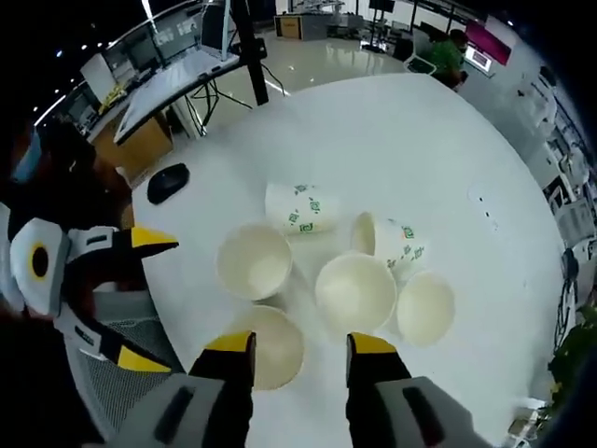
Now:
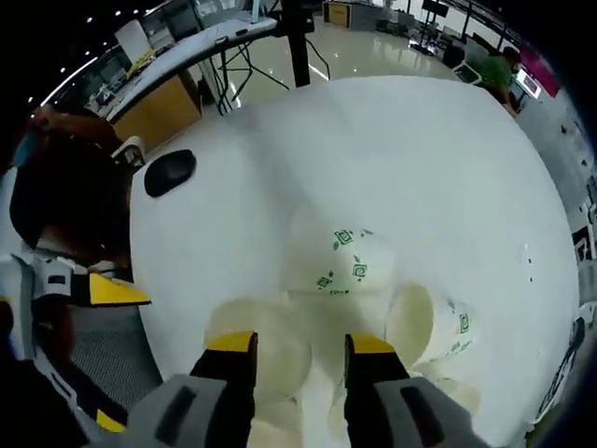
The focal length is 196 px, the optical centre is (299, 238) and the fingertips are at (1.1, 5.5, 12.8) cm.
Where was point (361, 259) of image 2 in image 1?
[314, 199]
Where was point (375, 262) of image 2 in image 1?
[324, 200]
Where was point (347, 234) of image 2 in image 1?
[303, 186]
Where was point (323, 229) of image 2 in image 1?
[287, 185]
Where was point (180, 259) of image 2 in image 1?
[185, 244]
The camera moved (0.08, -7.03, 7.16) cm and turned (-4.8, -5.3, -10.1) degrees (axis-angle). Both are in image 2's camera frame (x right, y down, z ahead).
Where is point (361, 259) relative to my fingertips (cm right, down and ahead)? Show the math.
Match in image 1: (314, 199)
Lens distortion: small
With the camera's turn undone = (314, 199) rotated by (4.8, 5.3, 10.1) degrees = (341, 186)
Disparity in y = 186 - 259 = -73 px
Pixels from centre = 186 - 238 = -52 px
Depth = (focal length × move down - pixels from centre × move ahead) / disparity = (196 × (-7.03) - (-52) × 7.16) / (-73) = (-1377.88 - (-372.32)) / (-73) = -1005.56 / (-73) = 13.8 cm
Right of the camera ≈ 4.6 cm
Down from the camera ≈ 1.6 cm
Offset = (right, down, depth) - fingertips = (4.6, 1.6, 13.8) - (1.1, 5.5, 12.8) = (3.5, -3.9, 1.0) cm
Would the fingertips close on that exact spot? no
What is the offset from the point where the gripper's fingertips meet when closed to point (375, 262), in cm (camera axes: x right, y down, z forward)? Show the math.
Match in image 1: (324, 200)
Lens distortion: small
With the camera's turn undone = (324, 200) rotated by (4.8, 5.3, 10.1) degrees = (351, 189)
Disparity in y = 189 - 262 = -73 px
Pixels from centre = 189 - 238 = -49 px
Depth = (focal length × move down - pixels from centre × move ahead) / disparity = (196 × (-7.03) - (-49) × 7.16) / (-73) = (-1377.88 - (-350.84)) / (-73) = -1027.04 / (-73) = 14.1 cm
Right of the camera ≈ 5.8 cm
Down from the camera ≈ 1.9 cm
Offset = (right, down, depth) - fingertips = (5.8, 1.9, 14.1) - (1.1, 5.5, 12.8) = (4.7, -3.6, 1.3) cm
Would the fingertips close on that exact spot? no
